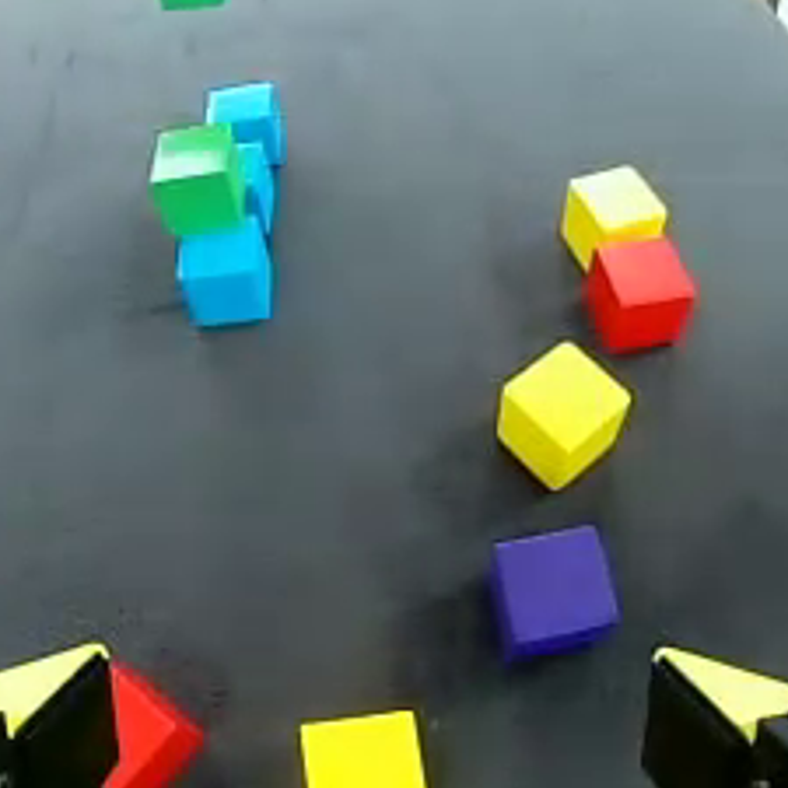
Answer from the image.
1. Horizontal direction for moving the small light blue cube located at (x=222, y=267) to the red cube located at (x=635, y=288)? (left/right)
Right
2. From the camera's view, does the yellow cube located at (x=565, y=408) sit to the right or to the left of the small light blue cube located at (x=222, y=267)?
Right
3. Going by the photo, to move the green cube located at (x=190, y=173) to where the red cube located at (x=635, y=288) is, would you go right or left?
Right
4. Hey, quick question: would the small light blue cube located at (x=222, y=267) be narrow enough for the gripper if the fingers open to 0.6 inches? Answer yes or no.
No
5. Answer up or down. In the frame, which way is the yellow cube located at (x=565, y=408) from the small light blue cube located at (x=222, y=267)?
Down
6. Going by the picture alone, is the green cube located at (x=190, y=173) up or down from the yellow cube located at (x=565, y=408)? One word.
Up
